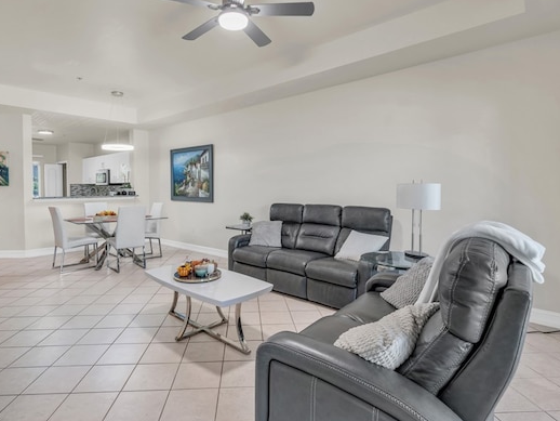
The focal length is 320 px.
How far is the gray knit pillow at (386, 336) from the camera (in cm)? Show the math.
Opposite edges: (335, 346), (439, 303)
Real span ≈ 43.0 cm
Span in pixels = sqrt((439 - 335)^2 + (346 - 303)^2) = 113 px
Depth = focal length * real span / span in pixels = 320 * 43.0 / 113 = 121.8 cm
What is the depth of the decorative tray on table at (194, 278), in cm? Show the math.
Opposite edges: (173, 279), (221, 275)
Real span ≈ 38.3 cm
Span in pixels = sqrt((221 - 173)^2 + (279 - 275)^2) = 48 px
Depth = focal length * real span / span in pixels = 320 * 38.3 / 48 = 255.3 cm
